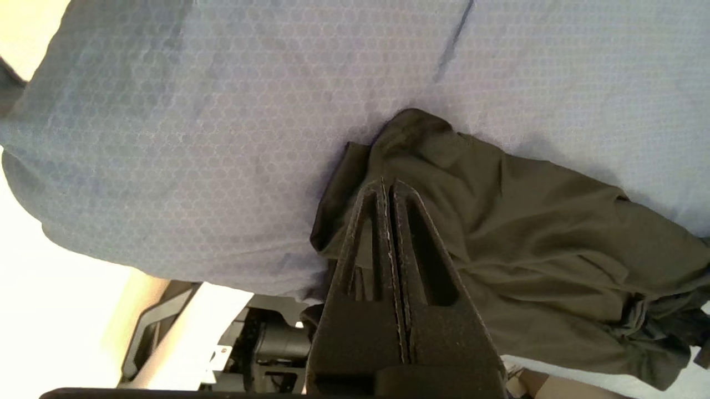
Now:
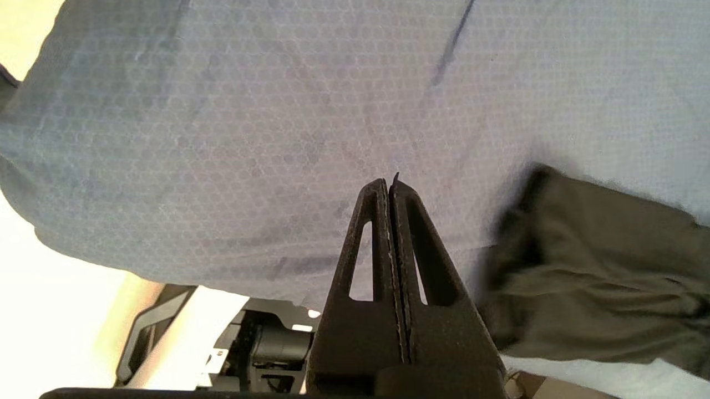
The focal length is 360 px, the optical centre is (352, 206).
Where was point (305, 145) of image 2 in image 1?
[307, 142]
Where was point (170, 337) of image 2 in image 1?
[174, 334]
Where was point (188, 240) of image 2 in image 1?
[193, 236]
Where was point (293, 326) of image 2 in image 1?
[296, 323]
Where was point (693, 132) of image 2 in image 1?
[696, 128]
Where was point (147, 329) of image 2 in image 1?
[152, 326]
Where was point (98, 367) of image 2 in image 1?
[105, 363]
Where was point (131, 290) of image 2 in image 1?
[137, 287]
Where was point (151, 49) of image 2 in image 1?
[155, 48]
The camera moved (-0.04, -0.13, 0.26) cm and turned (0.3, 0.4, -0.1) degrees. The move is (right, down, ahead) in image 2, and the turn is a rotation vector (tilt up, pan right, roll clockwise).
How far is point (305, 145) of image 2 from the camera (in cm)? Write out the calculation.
Same point in image 1: (307, 142)
Lens distortion: small
Corrected for the turn = (307, 142) rotated by (-0.3, -0.4, 0.1) degrees = (305, 144)
Disparity in y = 144 - 145 = -1 px, too small to triangulate
Depth by eye: about 23.8 cm
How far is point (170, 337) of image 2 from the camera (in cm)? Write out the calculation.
Same point in image 1: (174, 334)
Lens distortion: small
Corrected for the turn = (174, 334) rotated by (-0.3, -0.4, 0.1) degrees = (170, 336)
Disparity in y = 336 - 337 = -1 px, too small to triangulate
Depth by eye: about 63.3 cm
